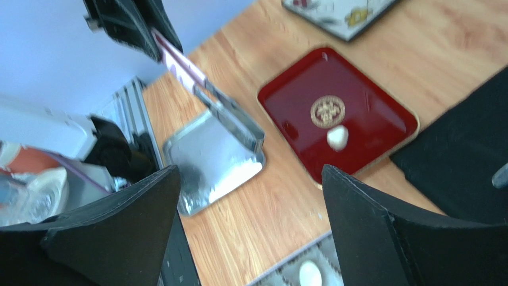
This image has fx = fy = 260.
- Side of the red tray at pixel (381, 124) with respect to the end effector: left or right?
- right
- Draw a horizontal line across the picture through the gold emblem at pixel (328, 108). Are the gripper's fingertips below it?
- yes
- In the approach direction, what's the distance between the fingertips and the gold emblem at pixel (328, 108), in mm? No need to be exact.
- 231 mm
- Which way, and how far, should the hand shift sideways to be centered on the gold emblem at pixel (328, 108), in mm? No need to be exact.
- 130 mm to the right
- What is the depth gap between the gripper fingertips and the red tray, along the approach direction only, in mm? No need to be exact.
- 177 mm
